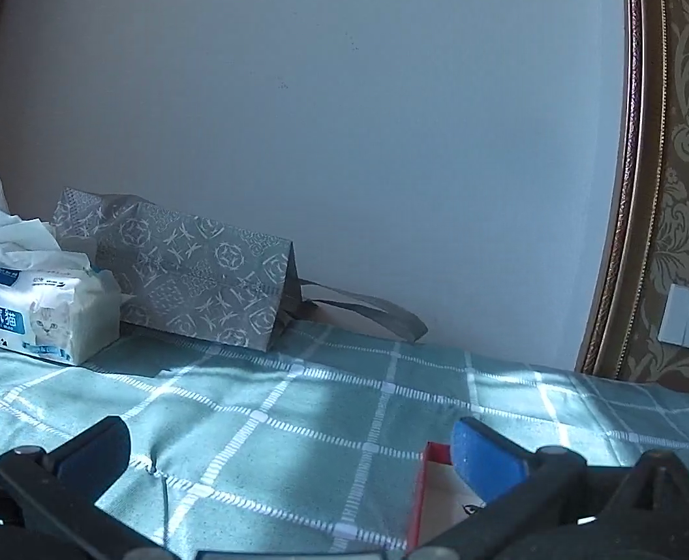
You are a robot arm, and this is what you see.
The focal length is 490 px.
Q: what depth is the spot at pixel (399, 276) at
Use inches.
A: 29.4 in
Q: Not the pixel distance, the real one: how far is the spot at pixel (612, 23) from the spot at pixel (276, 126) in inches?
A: 22.6 in
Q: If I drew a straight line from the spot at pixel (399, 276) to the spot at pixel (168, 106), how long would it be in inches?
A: 19.3 in
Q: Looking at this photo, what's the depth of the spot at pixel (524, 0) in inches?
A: 25.3 in
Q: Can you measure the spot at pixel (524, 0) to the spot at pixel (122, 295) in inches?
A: 28.2 in
